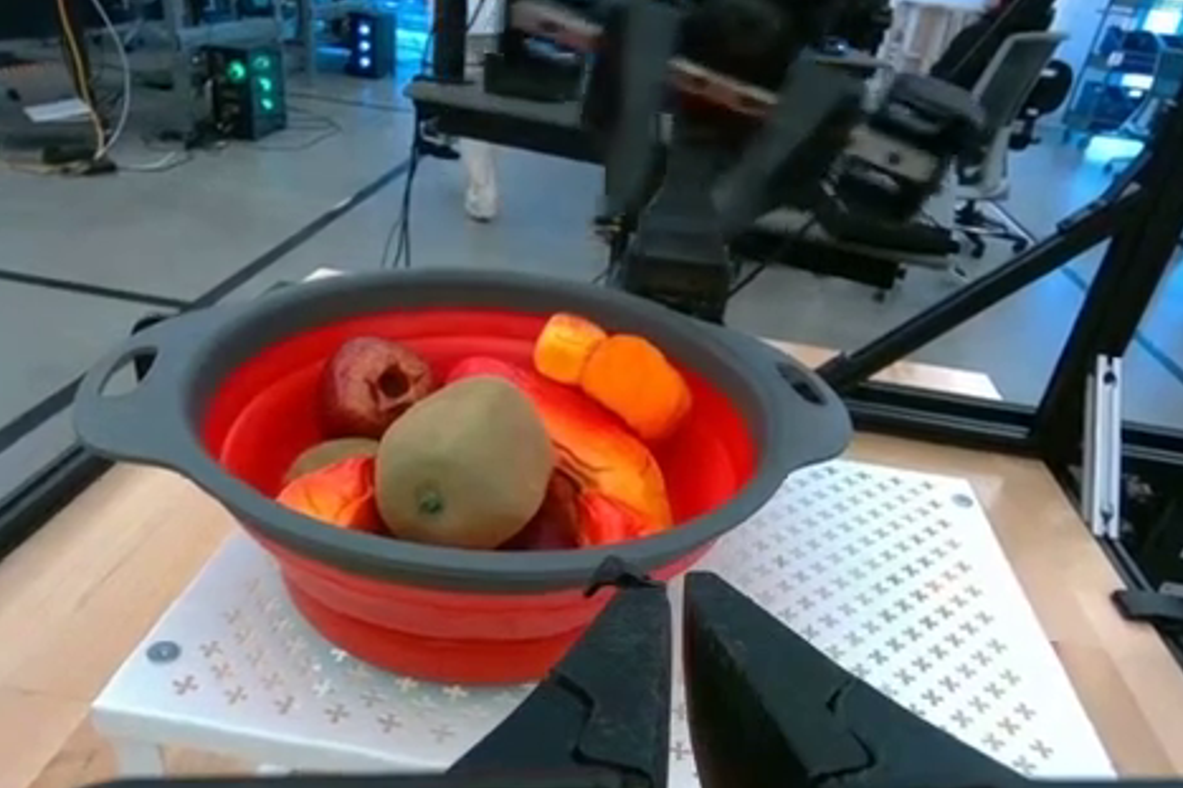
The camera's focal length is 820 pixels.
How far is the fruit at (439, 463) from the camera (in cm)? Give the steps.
Real size ≈ 5.2 cm
Edge pixels: (378, 463), (553, 463)
Size in the image = 553 − 378 = 175 px
Depth = focal length × real size / size in the image = 820 × 5.2 / 175 = 24.4 cm
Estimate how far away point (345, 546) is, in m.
0.19
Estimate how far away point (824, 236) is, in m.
1.04
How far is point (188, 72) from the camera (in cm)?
424.6
